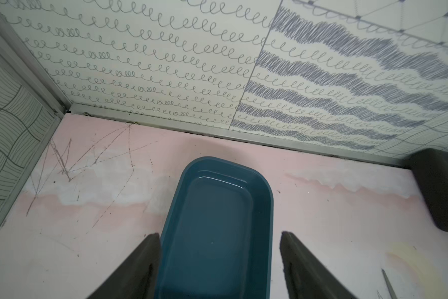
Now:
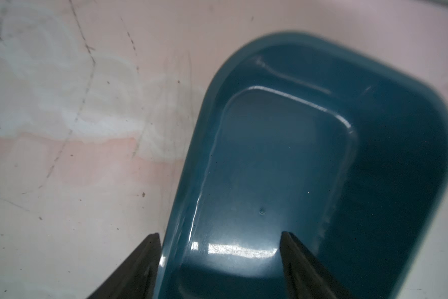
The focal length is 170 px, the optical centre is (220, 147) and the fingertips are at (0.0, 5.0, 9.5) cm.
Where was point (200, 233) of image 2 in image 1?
[175, 261]
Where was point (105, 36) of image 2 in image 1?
[140, 160]
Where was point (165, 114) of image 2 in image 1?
[162, 191]
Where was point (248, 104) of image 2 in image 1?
[201, 184]
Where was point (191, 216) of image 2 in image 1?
[171, 248]
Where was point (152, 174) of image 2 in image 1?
[151, 223]
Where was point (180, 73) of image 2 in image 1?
[170, 173]
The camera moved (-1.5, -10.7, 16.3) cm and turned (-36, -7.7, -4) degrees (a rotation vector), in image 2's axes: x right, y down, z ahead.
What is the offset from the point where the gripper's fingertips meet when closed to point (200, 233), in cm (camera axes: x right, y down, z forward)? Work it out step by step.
Match in image 1: (175, 261)
Lens distortion: small
With the camera's turn undone = (175, 261) rotated by (36, 7.7, 4) degrees = (202, 138)
Parallax in y = 138 - 233 = -95 px
Pixels from centre = 138 - 147 = -9 px
Depth = (focal length * move down - pixels from centre * move ahead) / parallax = (170 * (-10.7) - (-9) * 16.3) / (-95) = (-1819 - (-146.7)) / (-95) = -1672.3 / (-95) = 17.6 cm
Right of the camera ≈ -2.1 cm
Down from the camera ≈ 8.4 cm
From the fingertips = (right, down, depth) - fingertips = (-2.1, 8.4, 17.6) - (0.0, 5.0, 9.5) = (-2.1, 3.4, 8.1) cm
If I closed now, would that point be between the fingertips? no
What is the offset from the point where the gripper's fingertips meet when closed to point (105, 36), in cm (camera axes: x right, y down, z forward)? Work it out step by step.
Match in image 1: (140, 160)
Lens distortion: small
With the camera's turn undone = (140, 160) rotated by (36, 7.7, 4) degrees = (159, 39)
Parallax in x = 159 - 105 = 54 px
Pixels from centre = 159 - 220 = -61 px
Depth = (focal length * move right - pixels from centre * move ahead) / parallax = (170 * (-1.5) - (-61) * 16.3) / 54 = (-255 - (-994.3)) / 54 = 739.3 / 54 = 13.7 cm
Right of the camera ≈ -9.3 cm
Down from the camera ≈ -8.3 cm
From the fingertips = (right, down, depth) - fingertips = (-9.3, -8.3, 13.7) - (0.0, 5.0, 9.5) = (-9.3, -13.3, 4.2) cm
If I closed now, would that point be between the fingertips? no
